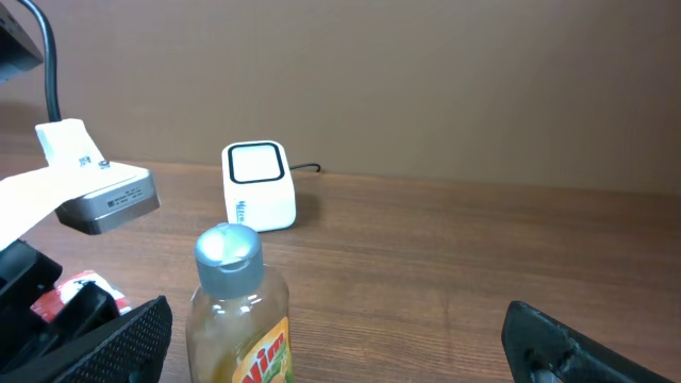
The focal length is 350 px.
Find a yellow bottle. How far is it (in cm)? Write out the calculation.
Location: (237, 320)
Endpoints: (192, 303), (287, 303)
Size in pixels = 287 - 192 = 95 px
Physical size ≈ 4.8 cm
Distance from the camera = focal length × physical size / size in pixels = 350 × 4.8 / 95 = 17.7 cm
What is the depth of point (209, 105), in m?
0.611
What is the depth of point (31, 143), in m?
0.701
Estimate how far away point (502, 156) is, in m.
0.577
